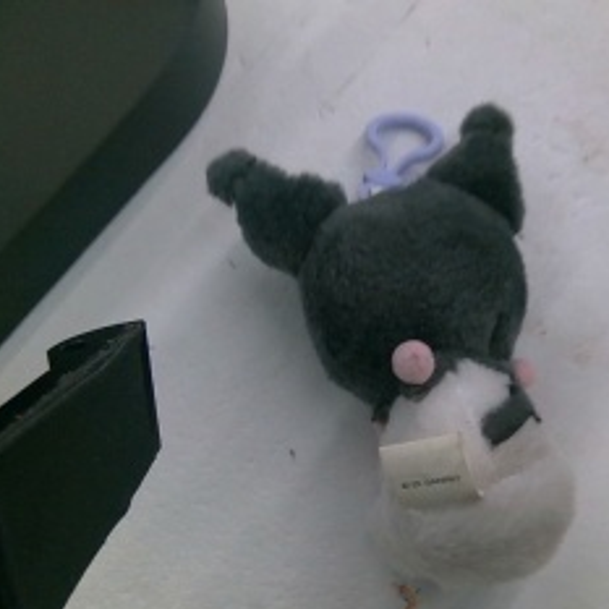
- To centre the plush toy at pixel (401, 257) in the shot, which way should the camera pan, right or left?
(A) left
(B) right
- (B)
- Would turning the camera to the left make the white label at pixel (424, 463) drift toward the edge of the frame?
(A) no
(B) yes
- (B)
